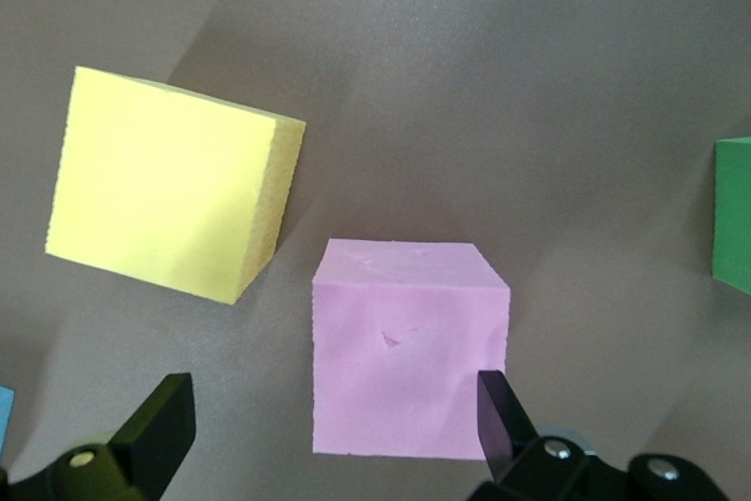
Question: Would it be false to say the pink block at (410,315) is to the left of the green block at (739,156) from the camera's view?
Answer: No.

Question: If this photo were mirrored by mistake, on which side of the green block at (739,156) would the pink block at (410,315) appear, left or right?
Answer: Right.

